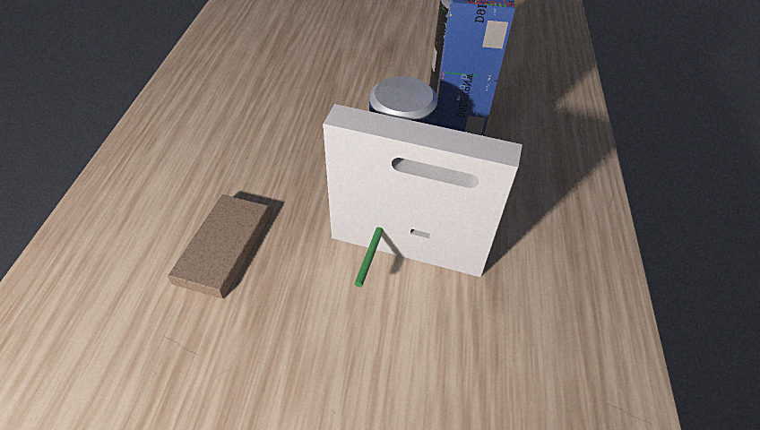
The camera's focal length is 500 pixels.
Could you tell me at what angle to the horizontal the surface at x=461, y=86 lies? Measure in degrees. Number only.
90
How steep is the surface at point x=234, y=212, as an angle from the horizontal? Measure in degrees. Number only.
0
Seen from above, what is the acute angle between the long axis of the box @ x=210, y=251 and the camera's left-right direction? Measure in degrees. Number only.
74
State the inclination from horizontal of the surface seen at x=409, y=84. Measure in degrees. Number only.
0
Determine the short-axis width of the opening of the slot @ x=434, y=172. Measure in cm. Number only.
1.4
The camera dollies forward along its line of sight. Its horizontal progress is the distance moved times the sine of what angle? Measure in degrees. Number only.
40
